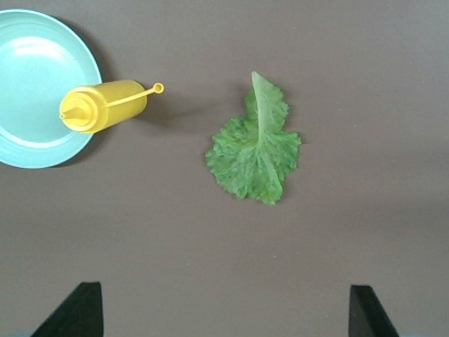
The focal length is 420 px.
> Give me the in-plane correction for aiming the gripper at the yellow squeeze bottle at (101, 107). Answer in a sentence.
The in-plane displacement between the gripper axis and the yellow squeeze bottle at (101, 107) amounts to 13.8 cm left and 6.4 cm up.
